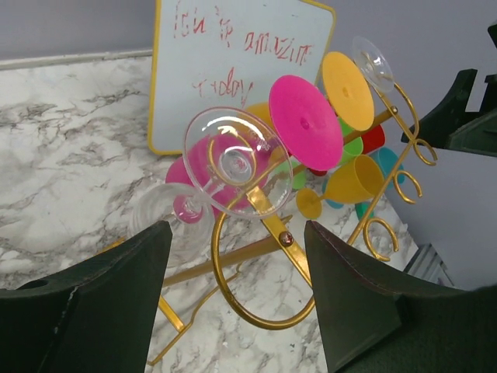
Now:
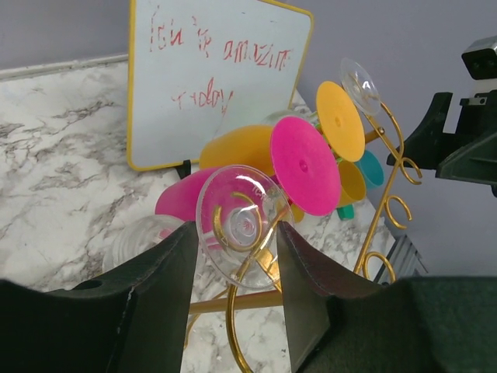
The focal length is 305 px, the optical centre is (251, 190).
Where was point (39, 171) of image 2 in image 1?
[66, 148]
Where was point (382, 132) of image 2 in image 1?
[395, 111]
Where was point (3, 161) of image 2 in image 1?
[36, 136]
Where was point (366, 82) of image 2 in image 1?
[378, 60]
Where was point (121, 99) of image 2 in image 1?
[147, 88]
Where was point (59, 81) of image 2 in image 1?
[91, 69]
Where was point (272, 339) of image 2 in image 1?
[280, 333]
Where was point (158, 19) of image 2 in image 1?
[182, 7]
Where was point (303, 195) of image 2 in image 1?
[302, 148]
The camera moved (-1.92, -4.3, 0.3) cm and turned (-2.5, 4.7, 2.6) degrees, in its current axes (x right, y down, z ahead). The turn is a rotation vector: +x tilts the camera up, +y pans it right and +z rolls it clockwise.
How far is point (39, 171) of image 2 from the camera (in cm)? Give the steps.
Same point in image 1: (66, 148)
Lens distortion: small
Without the rotation = (66, 148) rotated by (2.5, -4.7, -2.6) degrees = (26, 141)
Shift in y = 141 - 171 = -30 px
Pixels from centre = 141 - 190 = -49 px
Depth = (focal length * move down - pixels from centre * move ahead) / shift = (305 * (-4.3) - (-49) * 0.3) / (-30) = (-1311.5 - (-14.7)) / (-30) = -1296.8 / (-30) = 43.2 cm
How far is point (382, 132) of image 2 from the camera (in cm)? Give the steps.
Same point in image 1: (395, 111)
Lens distortion: small
Without the rotation = (395, 111) rotated by (2.5, -4.7, -2.6) degrees = (363, 94)
Shift in y = 94 - 132 = -38 px
Pixels from centre = 94 - 190 = -96 px
Depth = (focal length * move down - pixels from centre * move ahead) / shift = (305 * (-4.3) - (-96) * 0.3) / (-38) = (-1311.5 - (-28.8)) / (-38) = -1282.7 / (-38) = 33.8 cm
